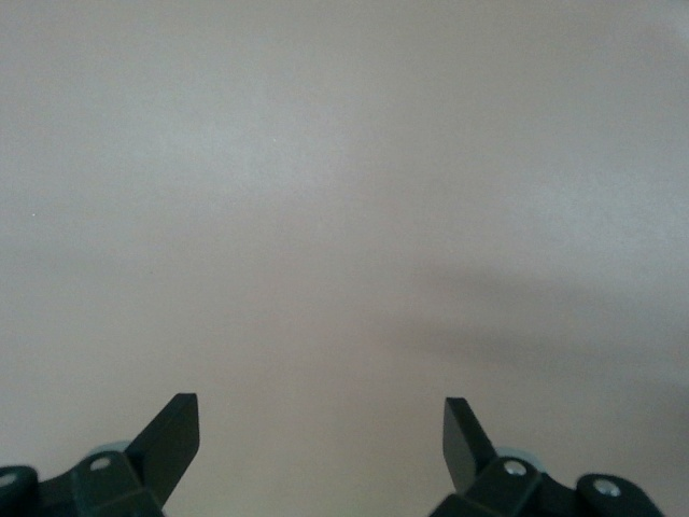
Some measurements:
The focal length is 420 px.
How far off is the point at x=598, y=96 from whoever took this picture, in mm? 564 mm
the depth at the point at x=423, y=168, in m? 0.588 m
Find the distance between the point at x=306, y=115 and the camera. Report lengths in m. 0.588 m
